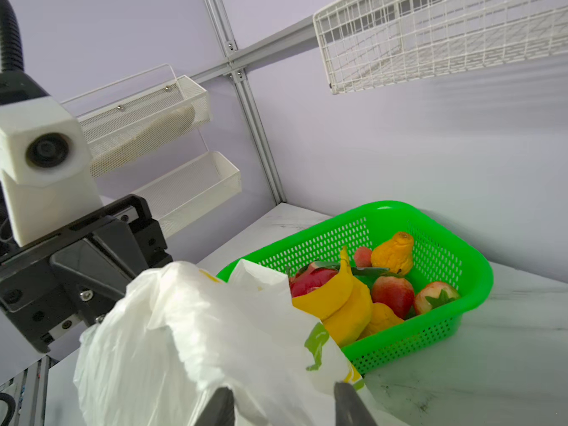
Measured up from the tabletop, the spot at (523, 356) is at 0.0 inches.
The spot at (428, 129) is 7.7 inches above the tabletop.
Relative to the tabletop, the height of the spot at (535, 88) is 9.4 inches.
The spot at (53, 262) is 12.6 inches above the tabletop.
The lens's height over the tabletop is 14.5 inches.
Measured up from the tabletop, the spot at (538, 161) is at 6.1 inches.
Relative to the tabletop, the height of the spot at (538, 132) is 7.4 inches.
